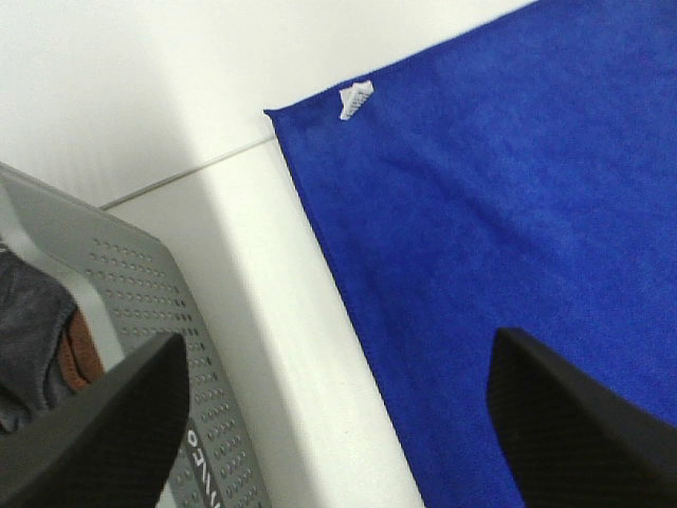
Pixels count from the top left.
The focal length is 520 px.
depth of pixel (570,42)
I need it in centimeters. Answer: It's roughly 37.9 cm from the lens.
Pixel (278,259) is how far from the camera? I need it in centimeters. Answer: 37.9 cm.
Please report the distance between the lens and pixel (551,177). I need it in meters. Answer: I'd estimate 0.365 m.
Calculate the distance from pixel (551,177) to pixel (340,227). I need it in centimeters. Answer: Best guess: 15.1 cm.
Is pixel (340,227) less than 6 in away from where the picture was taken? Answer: no
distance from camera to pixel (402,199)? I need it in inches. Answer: Roughly 14.7 in.
